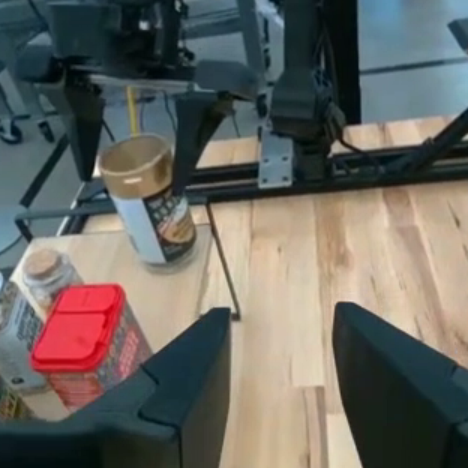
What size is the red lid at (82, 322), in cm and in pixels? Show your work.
Physical span ~ 6.1 cm
Opposite edges: (60, 371), (100, 285)
Span in the image = sqrt((100 - 60)**2 + (371 - 285)**2) = 95 px
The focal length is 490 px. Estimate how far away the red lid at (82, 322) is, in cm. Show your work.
Distance from the camera = focal length * physical span / span in the image = 490 * 6.1 / 95 = 31.5 cm
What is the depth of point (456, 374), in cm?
7.3
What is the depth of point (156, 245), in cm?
42.8
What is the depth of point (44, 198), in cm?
218.8
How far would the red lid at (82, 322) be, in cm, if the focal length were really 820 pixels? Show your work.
Distance from the camera = focal length * physical span / span in the image = 820 * 6.1 / 95 = 52.7 cm
